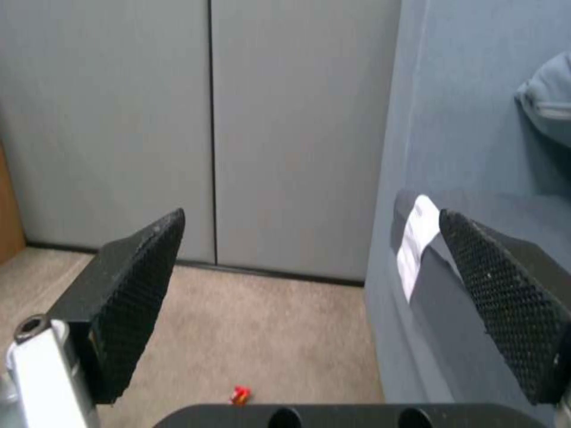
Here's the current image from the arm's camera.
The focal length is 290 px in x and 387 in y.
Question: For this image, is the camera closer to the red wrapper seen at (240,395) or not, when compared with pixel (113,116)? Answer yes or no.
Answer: yes

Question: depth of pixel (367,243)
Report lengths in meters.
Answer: around 0.707 m

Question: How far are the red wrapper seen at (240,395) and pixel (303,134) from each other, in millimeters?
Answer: around 414 mm

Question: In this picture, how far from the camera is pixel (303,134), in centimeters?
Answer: around 64.1 cm

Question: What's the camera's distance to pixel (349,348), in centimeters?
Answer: around 62.6 cm

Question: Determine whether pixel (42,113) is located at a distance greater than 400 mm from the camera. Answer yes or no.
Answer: yes

